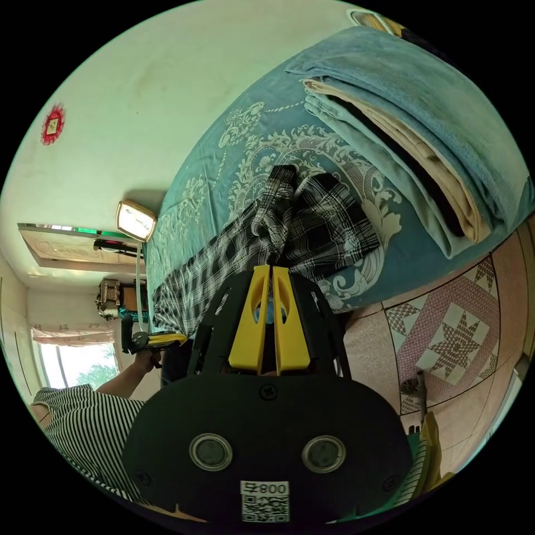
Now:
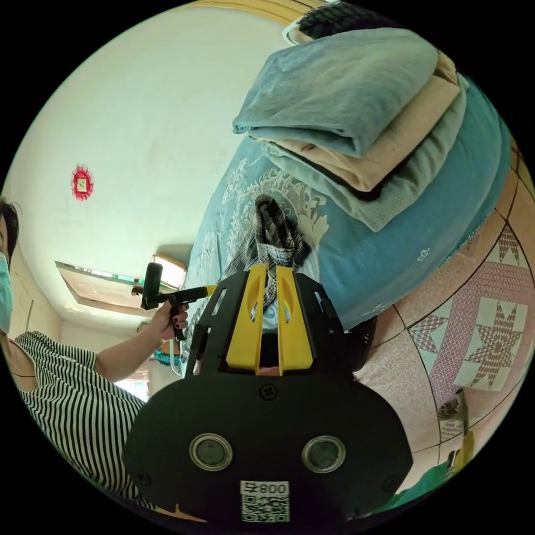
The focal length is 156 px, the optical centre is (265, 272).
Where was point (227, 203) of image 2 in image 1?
[228, 147]
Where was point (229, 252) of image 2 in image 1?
[234, 208]
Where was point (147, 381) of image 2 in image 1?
[113, 342]
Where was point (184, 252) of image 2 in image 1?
[156, 199]
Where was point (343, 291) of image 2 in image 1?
[394, 290]
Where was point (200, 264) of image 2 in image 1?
[179, 216]
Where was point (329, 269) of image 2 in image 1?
[393, 269]
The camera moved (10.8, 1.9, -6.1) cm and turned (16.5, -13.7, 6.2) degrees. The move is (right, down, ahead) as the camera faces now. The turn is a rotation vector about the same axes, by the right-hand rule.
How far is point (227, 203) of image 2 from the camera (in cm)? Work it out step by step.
Same point in image 1: (228, 147)
Lens distortion: too large to triangulate
Depth by eye ≈ 56.5 cm
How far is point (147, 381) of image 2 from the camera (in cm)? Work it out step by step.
Same point in image 1: (113, 342)
Lens distortion: too large to triangulate
Depth by eye ≈ 198.2 cm
